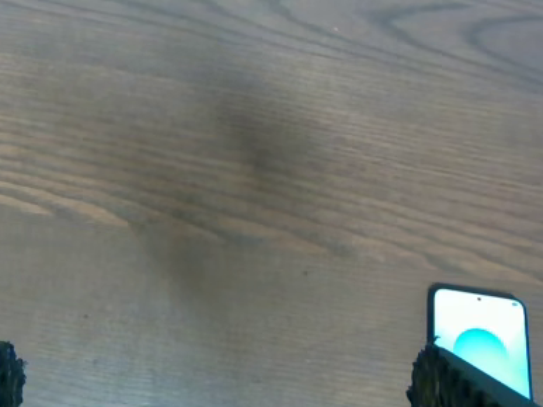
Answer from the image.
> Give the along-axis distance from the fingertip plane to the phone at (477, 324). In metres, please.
0.203 metres
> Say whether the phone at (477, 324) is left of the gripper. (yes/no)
no
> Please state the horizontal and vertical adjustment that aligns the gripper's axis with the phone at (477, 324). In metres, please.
right 0.198 metres; down 0.162 metres
